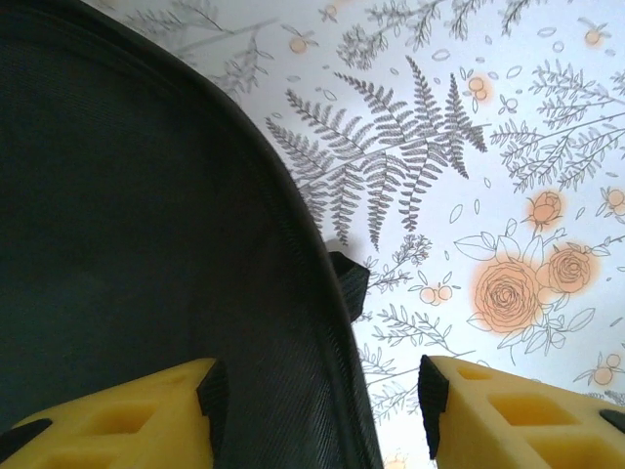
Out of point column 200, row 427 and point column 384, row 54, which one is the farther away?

Point column 384, row 54 lies farther out.

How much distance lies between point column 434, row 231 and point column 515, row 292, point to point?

Around 6.1 cm, point to point.

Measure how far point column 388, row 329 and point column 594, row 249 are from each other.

approx 13.5 cm

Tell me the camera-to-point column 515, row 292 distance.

It's roughly 22.3 cm from the lens.

